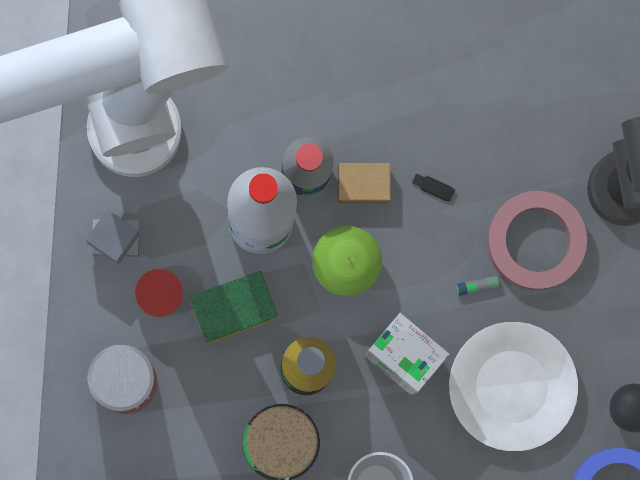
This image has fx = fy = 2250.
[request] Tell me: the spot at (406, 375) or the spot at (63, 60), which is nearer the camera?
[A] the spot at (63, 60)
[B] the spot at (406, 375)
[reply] [A]
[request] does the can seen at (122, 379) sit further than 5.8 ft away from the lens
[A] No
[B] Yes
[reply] [B]
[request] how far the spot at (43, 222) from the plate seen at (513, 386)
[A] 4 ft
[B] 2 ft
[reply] [A]
